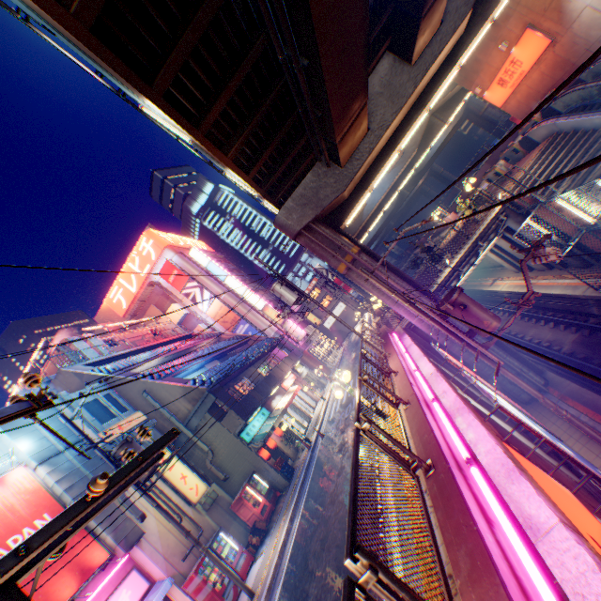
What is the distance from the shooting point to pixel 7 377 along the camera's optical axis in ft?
192

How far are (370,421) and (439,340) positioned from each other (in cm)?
1185

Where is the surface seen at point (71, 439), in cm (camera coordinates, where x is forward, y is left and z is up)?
(1366, 1040, -630)

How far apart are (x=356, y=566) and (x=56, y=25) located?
8132mm

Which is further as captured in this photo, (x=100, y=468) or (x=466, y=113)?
(x=466, y=113)

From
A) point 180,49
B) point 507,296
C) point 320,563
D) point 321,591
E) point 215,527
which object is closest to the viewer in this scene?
point 180,49

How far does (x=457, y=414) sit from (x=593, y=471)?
2937 mm

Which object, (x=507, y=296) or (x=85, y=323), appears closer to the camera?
(x=507, y=296)

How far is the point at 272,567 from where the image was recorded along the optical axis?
10.9 metres

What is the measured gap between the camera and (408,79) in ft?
46.0

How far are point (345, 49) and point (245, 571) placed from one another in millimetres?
19520

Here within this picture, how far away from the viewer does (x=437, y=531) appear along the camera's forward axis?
16.9 feet

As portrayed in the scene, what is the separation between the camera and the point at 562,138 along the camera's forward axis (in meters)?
16.0

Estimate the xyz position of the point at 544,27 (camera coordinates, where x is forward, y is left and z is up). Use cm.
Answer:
(1659, -1346, 1506)

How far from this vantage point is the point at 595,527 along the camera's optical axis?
4426 millimetres

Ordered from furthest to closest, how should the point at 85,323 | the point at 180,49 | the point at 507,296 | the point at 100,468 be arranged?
the point at 85,323, the point at 507,296, the point at 100,468, the point at 180,49

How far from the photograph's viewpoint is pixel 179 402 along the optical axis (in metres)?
19.1

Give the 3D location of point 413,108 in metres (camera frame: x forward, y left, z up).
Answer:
(15.36, -5.78, 9.82)

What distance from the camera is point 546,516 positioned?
3.48m

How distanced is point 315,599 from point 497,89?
30.3 metres

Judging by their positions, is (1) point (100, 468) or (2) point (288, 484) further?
(2) point (288, 484)

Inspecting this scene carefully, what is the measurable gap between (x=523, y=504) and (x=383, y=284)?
6.97 m

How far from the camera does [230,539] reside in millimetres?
13680
